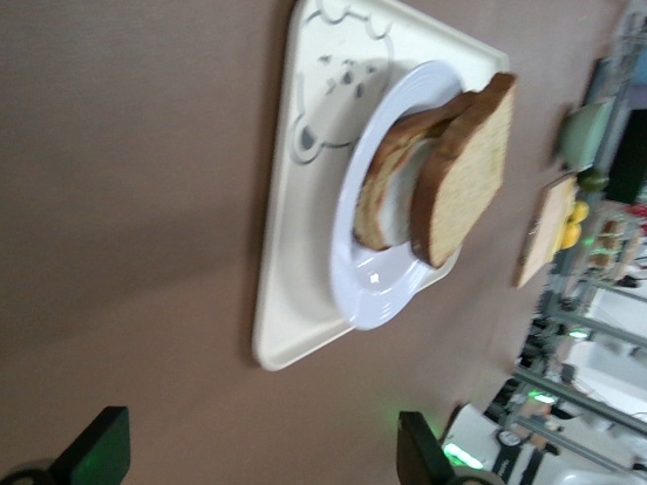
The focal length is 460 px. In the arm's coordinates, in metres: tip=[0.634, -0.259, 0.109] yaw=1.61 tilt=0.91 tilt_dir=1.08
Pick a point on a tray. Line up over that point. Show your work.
Tray: pixel (353, 40)
Going straight down, the gripper lands at: (108, 317)
Error right in the image ≈ 0.204 m
Error up in the image ≈ 0.117 m
Image right, in the arm's axes = (cos(yaw), sin(yaw)) = (cos(1.61), sin(1.61)) = (-0.039, 0.999)
Image up, in the arm's axes = (-sin(yaw), cos(yaw)) = (-0.999, -0.039)
Move = error right × image right + error up × image up = 0.204 × (-0.039, 0.999) + 0.117 × (-0.999, -0.039) = (-0.125, 0.199) m
Target = tip + move = (0.634, -0.259) + (-0.125, 0.199) = (0.509, -0.060) m
Length of the move = √((-0.125)² + 0.199²) = 0.235 m
Lined up before the move (within 0.02 m)? 0.235 ≥ 0.02, so no
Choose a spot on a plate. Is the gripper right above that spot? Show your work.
Plate: pixel (374, 282)
Going straight down, the gripper lands at: (108, 317)
Error right in the image ≈ 0.226 m
Error up in the image ≈ -0.078 m (measured in the arm's xy plane; from this camera angle, the point appears above the landing spot)
Image right, in the arm's axes = (cos(yaw), sin(yaw)) = (cos(1.61), sin(1.61)) = (-0.039, 0.999)
Image up, in the arm's axes = (-sin(yaw), cos(yaw)) = (-0.999, -0.039)
Move = error right × image right + error up × image up = 0.226 × (-0.039, 0.999) + (-0.078) × (-0.999, -0.039) = (0.069, 0.229) m
Target = tip + move = (0.634, -0.259) + (0.069, 0.229) = (0.703, -0.030) m
Length of the move = √(0.069² + 0.229²) = 0.239 m
Lined up (within 0.02 m)? 0.239 ≥ 0.02, so no
